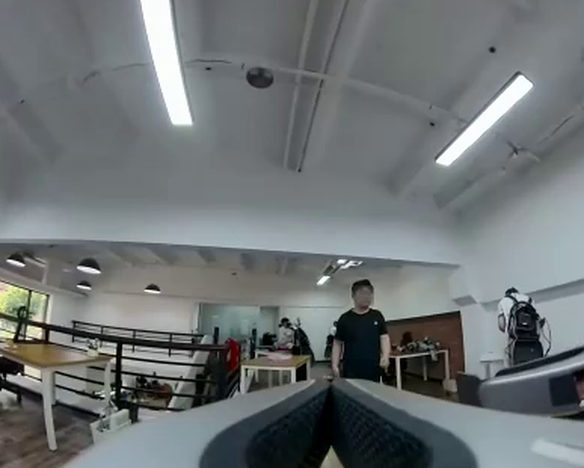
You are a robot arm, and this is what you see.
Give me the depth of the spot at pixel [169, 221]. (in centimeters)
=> Approximately 309.7 centimeters
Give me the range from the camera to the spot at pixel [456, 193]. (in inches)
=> Approximately 131.6 inches
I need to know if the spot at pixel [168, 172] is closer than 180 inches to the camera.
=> Yes
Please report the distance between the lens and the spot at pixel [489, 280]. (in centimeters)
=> Approximately 277.4 centimeters
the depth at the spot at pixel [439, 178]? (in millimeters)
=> Approximately 3397 millimeters
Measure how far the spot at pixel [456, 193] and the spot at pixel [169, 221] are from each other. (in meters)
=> Approximately 4.521 meters
